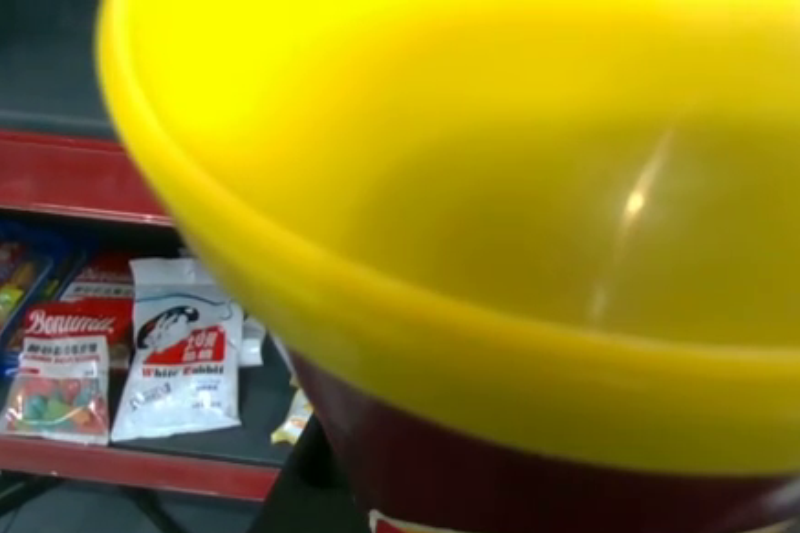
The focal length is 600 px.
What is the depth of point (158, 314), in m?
0.694
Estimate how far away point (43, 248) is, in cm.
77.1
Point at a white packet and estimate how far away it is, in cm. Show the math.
Pixel: (178, 400)
Opposite edges: (175, 433), (181, 259)
Size in pixels = sqrt((181 - 175)^2 + (433 - 259)^2) = 174 px
Real size ≈ 20.9 cm
Depth = focal length * real size / size in pixels = 600 * 20.9 / 174 = 72.1 cm
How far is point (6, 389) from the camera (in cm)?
68.0
